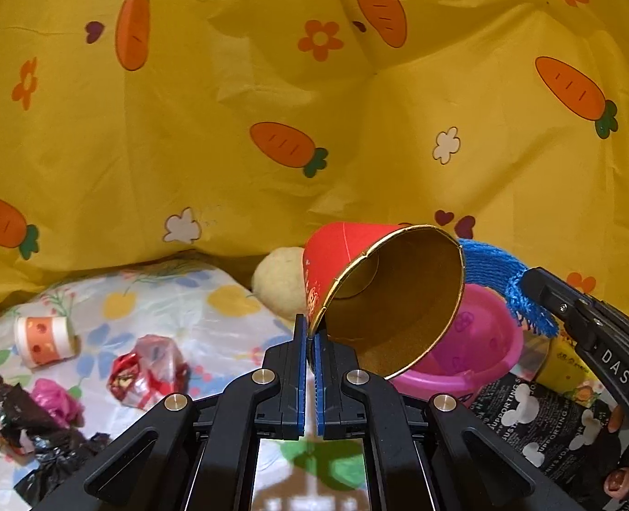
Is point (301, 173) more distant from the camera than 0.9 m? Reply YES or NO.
NO
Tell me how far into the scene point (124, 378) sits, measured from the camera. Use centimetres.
Its depth is about 20.8 cm.
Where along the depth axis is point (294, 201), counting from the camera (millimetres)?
Maybe 578 mm.
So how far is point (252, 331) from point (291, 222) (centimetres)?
Best guess: 29.3 cm.
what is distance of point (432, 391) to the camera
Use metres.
Maybe 0.211 m.
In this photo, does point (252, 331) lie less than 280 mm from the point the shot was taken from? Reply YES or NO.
NO
